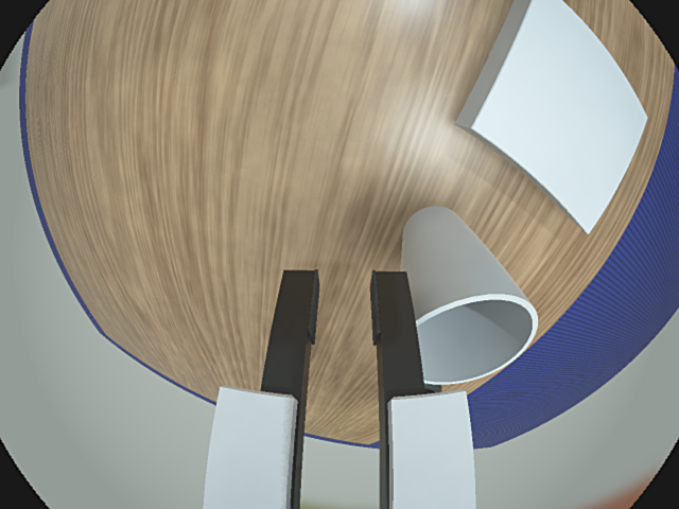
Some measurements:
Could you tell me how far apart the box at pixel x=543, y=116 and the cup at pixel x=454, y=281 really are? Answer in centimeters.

12.6 centimeters

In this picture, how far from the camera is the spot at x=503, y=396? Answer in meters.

1.651 meters

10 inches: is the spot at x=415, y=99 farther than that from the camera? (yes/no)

No

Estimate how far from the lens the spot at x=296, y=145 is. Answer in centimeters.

17.0 centimeters

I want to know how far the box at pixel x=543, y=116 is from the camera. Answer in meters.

0.094 meters

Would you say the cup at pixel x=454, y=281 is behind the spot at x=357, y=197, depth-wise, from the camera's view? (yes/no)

No

